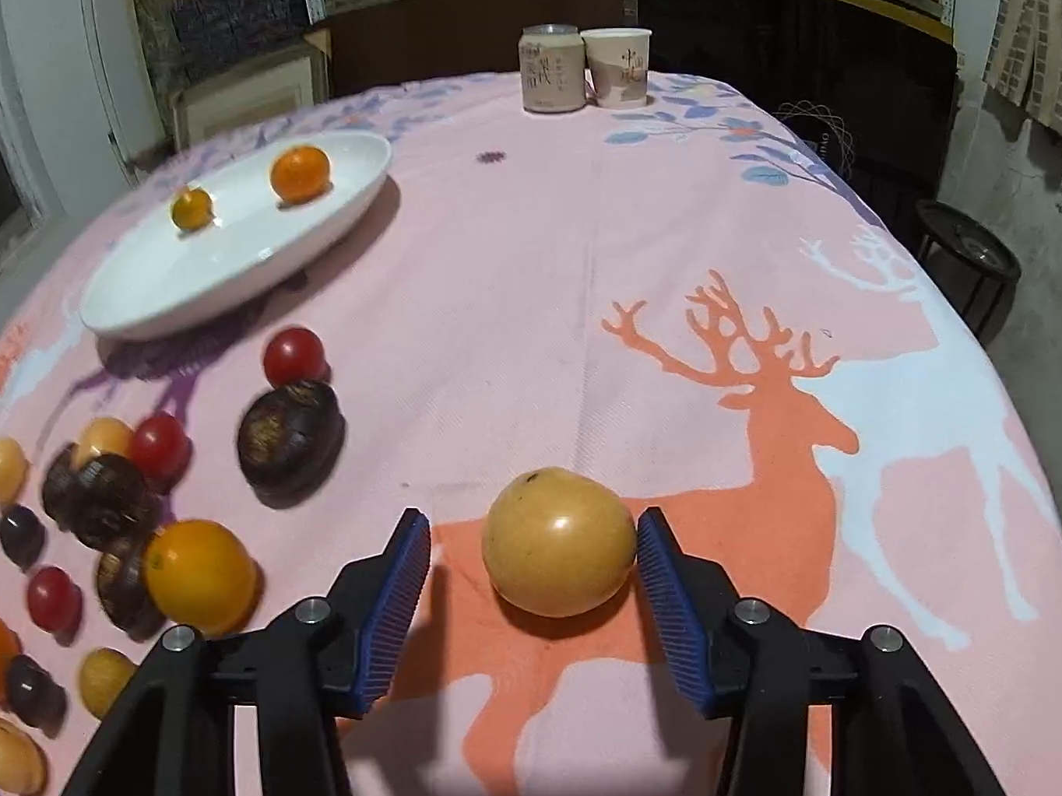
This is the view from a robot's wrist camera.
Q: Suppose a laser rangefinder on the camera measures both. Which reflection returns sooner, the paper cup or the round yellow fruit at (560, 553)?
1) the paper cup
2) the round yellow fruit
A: 2
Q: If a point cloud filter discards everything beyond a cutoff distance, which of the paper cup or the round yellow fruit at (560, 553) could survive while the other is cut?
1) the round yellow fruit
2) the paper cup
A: 1
